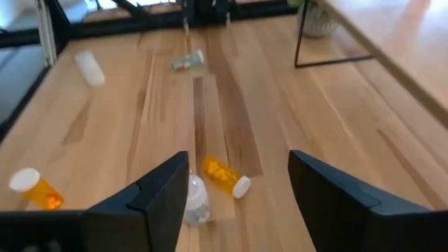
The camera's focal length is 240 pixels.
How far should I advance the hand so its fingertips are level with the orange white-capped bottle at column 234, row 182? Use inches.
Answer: Looks like 6.1 inches.
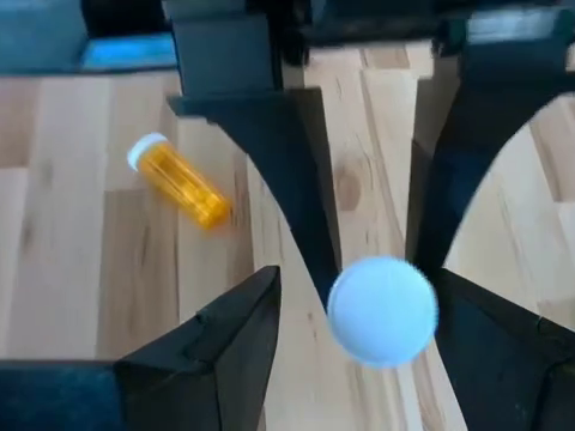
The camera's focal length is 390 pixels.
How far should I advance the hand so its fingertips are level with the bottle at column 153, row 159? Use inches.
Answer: Looks like 5.0 inches.
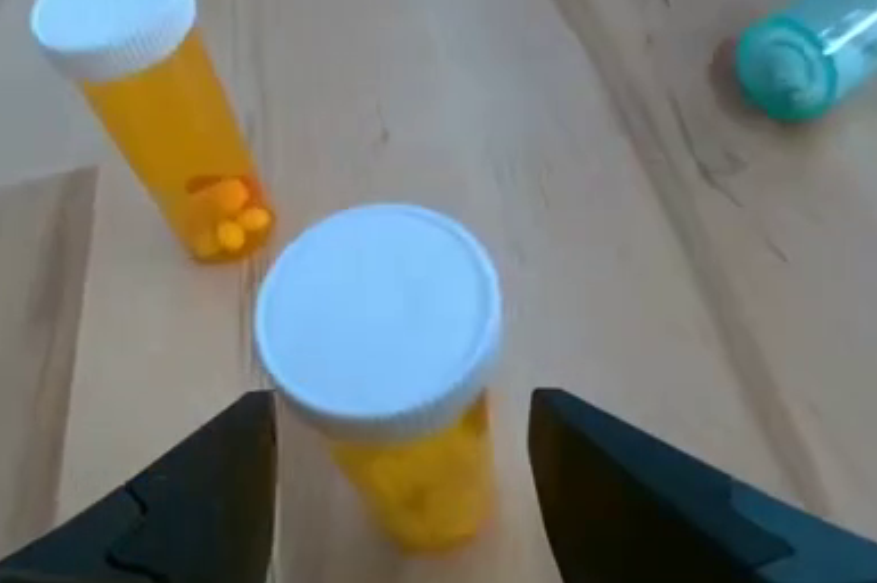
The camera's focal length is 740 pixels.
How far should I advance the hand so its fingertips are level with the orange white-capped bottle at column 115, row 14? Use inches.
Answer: Looks like 1.1 inches.
